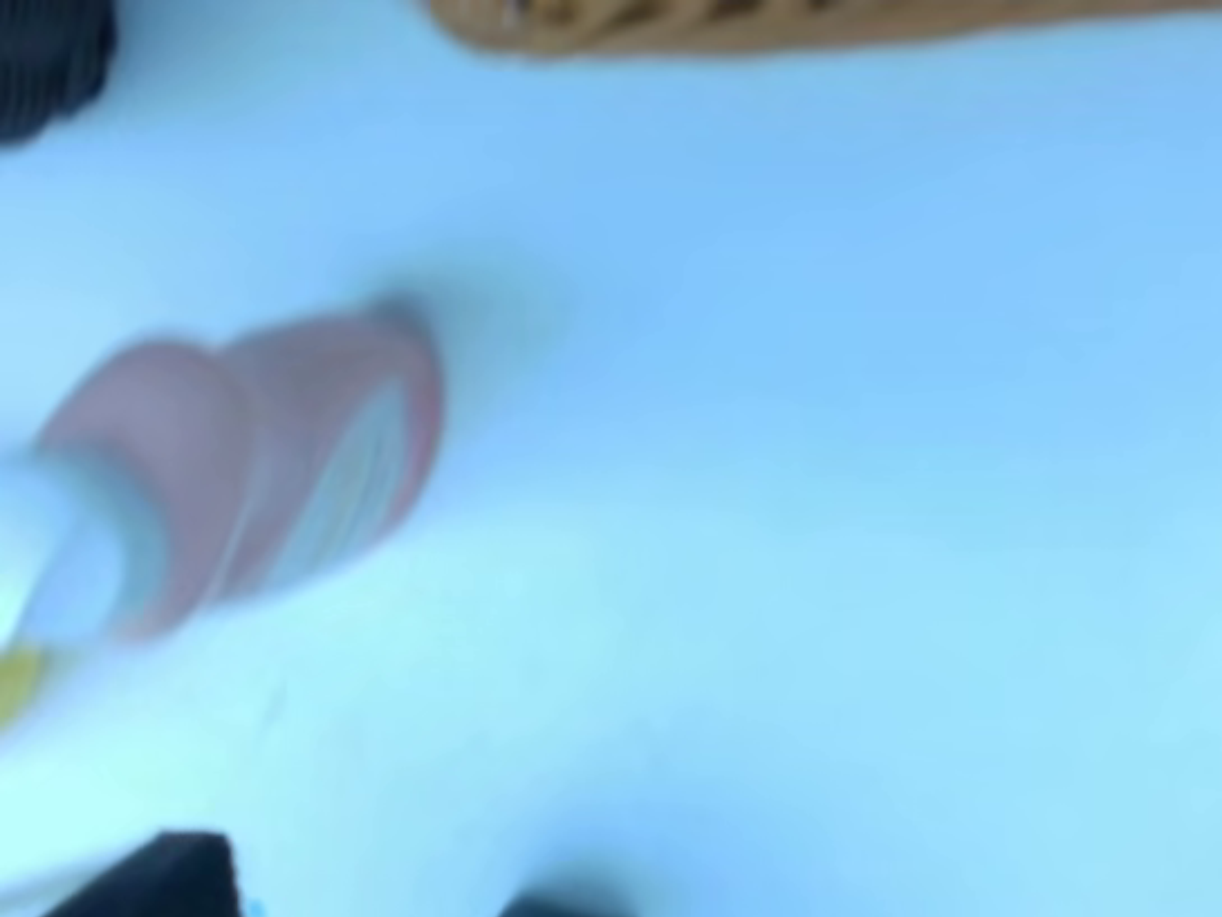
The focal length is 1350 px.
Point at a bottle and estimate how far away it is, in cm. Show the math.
Pixel: (202, 476)
Endpoints: (199, 347), (233, 600)
Apparent span = sqrt((233 - 199)^2 + (600 - 347)^2) = 255 px
True span ≈ 4.1 cm
Depth = focal length * true span / apparent span = 1350 * 4.1 / 255 = 21.7 cm
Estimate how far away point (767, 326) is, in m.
0.273
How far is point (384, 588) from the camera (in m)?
0.298
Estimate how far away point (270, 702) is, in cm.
30.8
